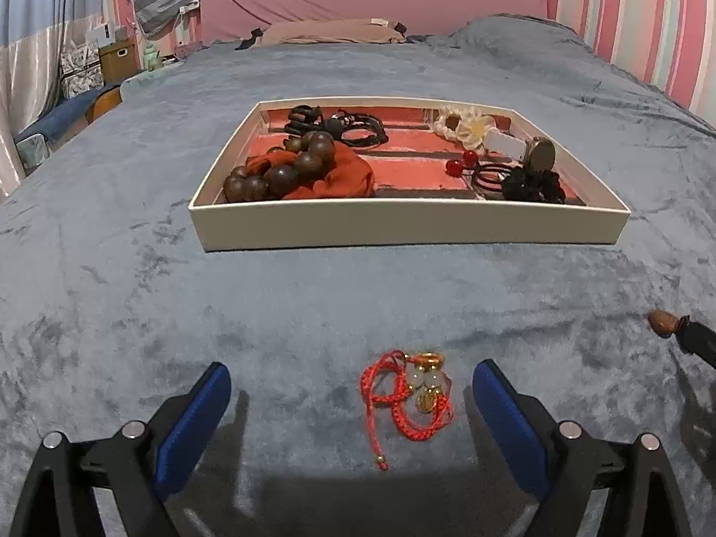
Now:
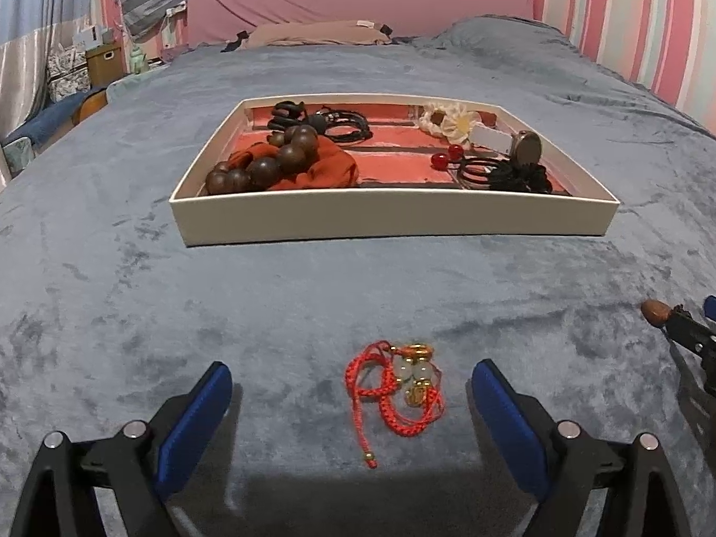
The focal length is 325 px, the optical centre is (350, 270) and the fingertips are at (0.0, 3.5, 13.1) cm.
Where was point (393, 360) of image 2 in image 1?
[405, 368]
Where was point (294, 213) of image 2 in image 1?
[311, 221]
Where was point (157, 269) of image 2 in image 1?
[176, 274]
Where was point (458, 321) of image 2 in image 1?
[468, 331]
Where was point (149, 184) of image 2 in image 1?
[166, 187]
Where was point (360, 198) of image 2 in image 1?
[375, 208]
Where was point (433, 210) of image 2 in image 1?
[447, 220]
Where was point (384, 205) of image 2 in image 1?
[398, 214]
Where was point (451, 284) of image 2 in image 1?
[462, 293]
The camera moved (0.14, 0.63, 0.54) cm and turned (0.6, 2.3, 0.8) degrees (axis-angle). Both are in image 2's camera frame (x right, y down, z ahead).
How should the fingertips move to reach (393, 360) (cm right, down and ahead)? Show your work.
Match in image 1: (405, 368)
Lens distortion: too large to triangulate
Estimated depth ≈ 13.1 cm
Right of the camera ≈ 1.8 cm
Down from the camera ≈ 3.8 cm
Offset = (right, down, depth) - fingertips = (1.8, 3.8, 13.1) - (0.0, 3.5, 13.1) = (1.8, 0.3, 0.0) cm
Between the fingers? yes
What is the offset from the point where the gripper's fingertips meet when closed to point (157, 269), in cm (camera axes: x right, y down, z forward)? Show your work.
Match in image 1: (176, 274)
Lens distortion: significant, but it mostly cancels in the depth
With the camera's turn undone = (176, 274) rotated by (-0.6, -2.3, -0.8) degrees = (159, 280)
Disparity in y = 280 - 269 = 11 px
Pixels from centre = 280 - 270 = 10 px
Depth = (focal length × move down - pixels from centre × move ahead) / disparity = (325 × 0.63 - 10 × 0.54) / 11 = (204.75 - 5.4) / 11 = 199.35 / 11 = 18.1 cm
Right of the camera ≈ -12.3 cm
Down from the camera ≈ -0.1 cm
Offset = (right, down, depth) - fingertips = (-12.3, -0.1, 18.1) - (0.0, 3.5, 13.1) = (-12.3, -3.6, 5.0) cm
Between the fingers? no
